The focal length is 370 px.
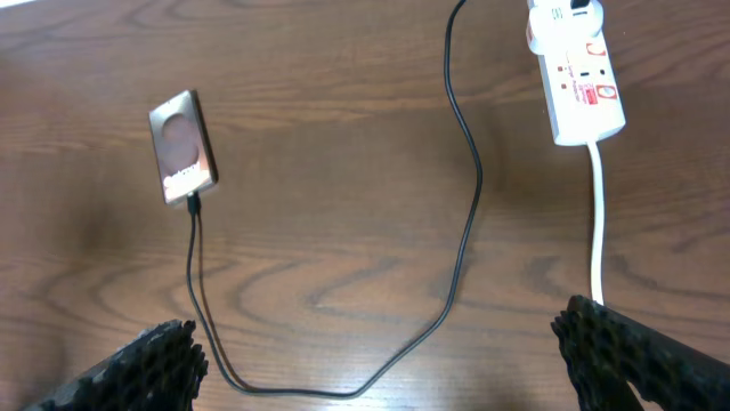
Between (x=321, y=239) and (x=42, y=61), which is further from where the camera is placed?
(x=42, y=61)

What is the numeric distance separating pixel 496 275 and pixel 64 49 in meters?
0.801

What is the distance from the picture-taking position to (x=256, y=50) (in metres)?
0.544

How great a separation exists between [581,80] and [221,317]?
475mm

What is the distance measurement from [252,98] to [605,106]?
0.428m

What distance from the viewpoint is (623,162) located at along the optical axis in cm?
37.7

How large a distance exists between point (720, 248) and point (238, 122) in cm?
54.8

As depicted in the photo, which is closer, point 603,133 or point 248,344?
point 603,133

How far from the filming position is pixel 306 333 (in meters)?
0.400

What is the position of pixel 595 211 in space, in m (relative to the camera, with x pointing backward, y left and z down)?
(-0.355, -0.226, 0.008)

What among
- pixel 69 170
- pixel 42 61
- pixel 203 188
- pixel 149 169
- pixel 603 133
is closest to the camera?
pixel 603 133

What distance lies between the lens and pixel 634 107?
39.1 cm

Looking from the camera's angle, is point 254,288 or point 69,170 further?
point 69,170

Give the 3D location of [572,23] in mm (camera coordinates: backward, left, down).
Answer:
(-375, -215, -184)

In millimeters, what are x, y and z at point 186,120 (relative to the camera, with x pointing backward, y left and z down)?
(-521, 247, -117)

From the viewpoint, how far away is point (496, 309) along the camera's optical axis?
363 millimetres

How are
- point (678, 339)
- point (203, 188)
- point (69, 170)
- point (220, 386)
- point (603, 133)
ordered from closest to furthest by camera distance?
point (678, 339)
point (603, 133)
point (220, 386)
point (203, 188)
point (69, 170)

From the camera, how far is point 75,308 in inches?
18.93

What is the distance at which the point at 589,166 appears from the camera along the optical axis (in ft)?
1.259

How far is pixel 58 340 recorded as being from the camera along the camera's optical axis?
1.550ft

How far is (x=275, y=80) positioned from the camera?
1.700ft

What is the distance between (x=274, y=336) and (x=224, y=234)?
142 mm

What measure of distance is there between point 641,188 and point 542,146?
0.333 feet
